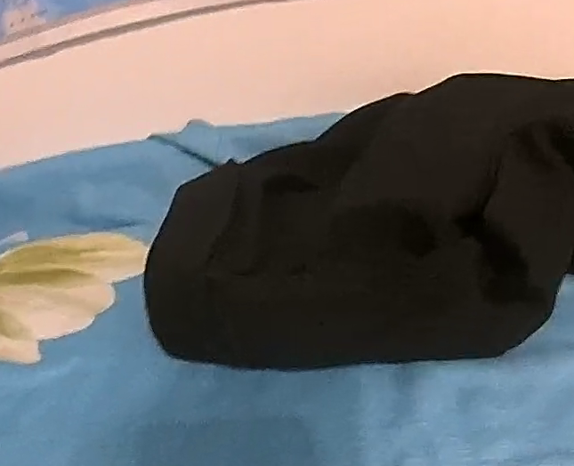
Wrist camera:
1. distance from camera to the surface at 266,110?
Depth: 40 cm.
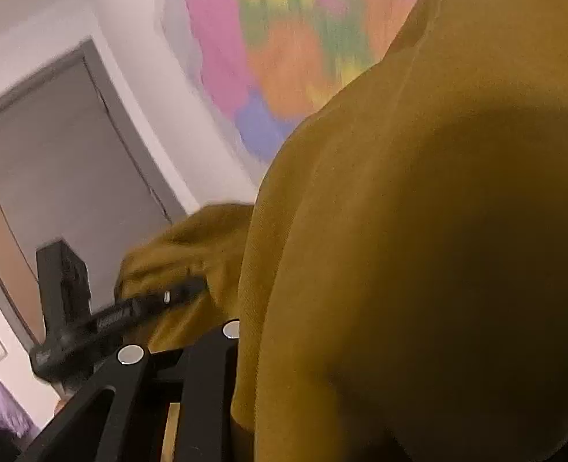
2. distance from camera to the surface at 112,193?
Depth: 118 cm.
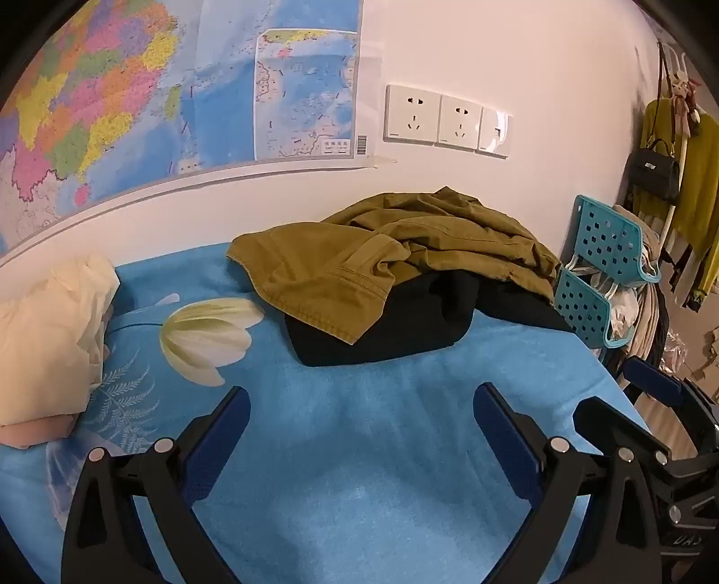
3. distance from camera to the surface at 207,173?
Depth: 29 cm.
